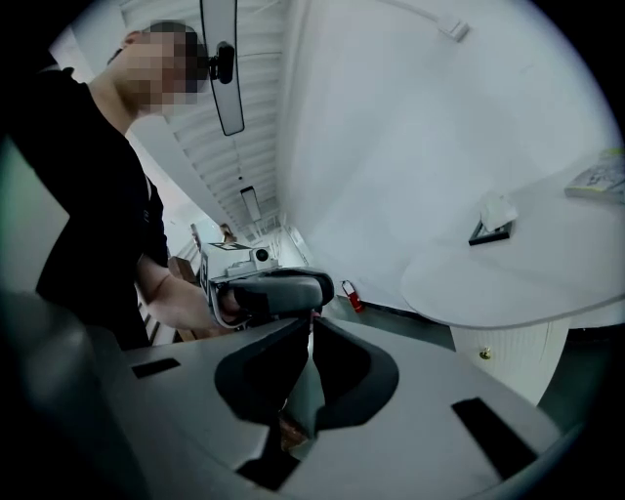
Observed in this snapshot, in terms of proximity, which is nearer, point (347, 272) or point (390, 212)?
point (390, 212)

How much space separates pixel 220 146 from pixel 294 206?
1714 millimetres

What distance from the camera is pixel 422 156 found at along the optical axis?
0.582 meters

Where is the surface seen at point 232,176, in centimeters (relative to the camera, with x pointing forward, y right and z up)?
(201.9, -122.1, 108.1)

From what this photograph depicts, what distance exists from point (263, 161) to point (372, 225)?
1920 millimetres

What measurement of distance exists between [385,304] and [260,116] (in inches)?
99.49

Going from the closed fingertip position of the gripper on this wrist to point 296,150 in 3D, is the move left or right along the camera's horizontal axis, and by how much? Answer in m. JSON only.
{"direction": "left", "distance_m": 0.198}

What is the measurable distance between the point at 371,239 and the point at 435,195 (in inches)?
27.09

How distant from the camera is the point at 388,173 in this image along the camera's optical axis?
0.821 metres

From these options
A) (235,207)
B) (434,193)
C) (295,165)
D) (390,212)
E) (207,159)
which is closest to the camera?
(434,193)

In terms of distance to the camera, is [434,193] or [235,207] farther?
[235,207]

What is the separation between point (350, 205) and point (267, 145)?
150.1 centimetres

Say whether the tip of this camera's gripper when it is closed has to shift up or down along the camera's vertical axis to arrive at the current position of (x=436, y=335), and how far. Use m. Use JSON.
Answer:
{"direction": "down", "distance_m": 0.607}

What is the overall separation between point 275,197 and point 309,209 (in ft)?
4.698

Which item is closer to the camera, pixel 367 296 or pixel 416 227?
pixel 416 227

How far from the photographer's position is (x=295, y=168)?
2.039 meters

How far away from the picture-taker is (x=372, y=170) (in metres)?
0.917

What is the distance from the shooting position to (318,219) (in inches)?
82.86

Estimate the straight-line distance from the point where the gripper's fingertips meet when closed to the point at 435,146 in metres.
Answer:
0.880

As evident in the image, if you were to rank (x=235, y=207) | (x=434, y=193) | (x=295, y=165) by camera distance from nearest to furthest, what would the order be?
1. (x=434, y=193)
2. (x=295, y=165)
3. (x=235, y=207)

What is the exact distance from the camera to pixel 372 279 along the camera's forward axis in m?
1.517

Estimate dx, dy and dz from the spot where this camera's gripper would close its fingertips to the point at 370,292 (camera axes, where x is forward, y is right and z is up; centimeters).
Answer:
(155.1, 70.9, -50.3)

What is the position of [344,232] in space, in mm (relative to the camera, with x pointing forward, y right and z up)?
(1642, 366, 147)

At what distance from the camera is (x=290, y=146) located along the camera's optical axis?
186.1cm

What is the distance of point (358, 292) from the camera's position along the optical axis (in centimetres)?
194.9

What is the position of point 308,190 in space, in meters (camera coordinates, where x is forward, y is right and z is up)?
(1.999, -0.051, 0.770)

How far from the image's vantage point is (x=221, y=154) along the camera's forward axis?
153.5 cm
